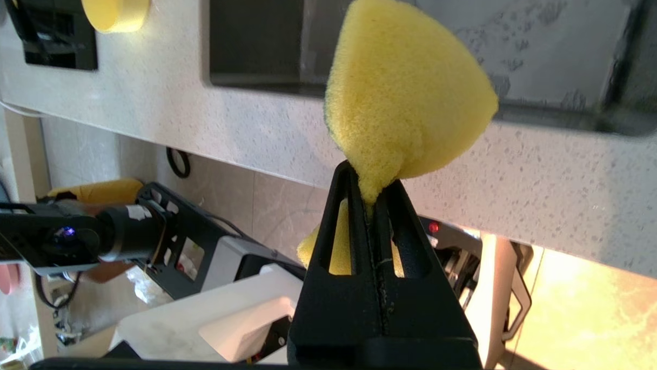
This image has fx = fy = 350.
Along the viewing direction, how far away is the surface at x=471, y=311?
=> 0.966 m.
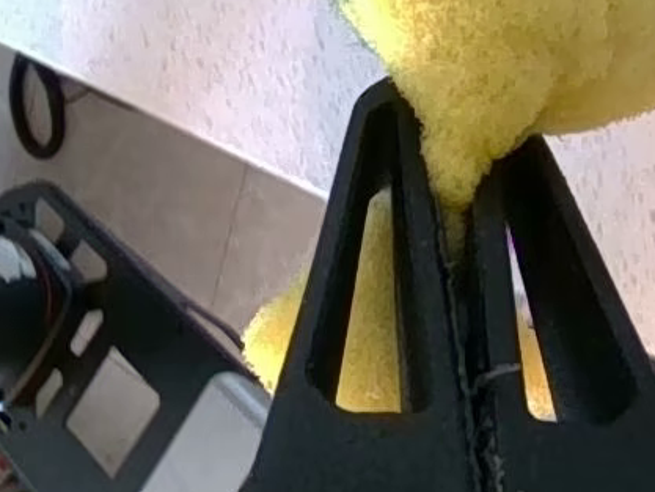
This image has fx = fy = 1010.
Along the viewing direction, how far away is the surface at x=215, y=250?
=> 1.752 m.
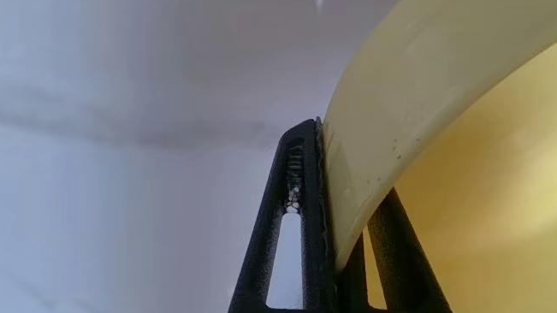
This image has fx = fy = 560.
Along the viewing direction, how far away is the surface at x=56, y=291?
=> 0.441 m.
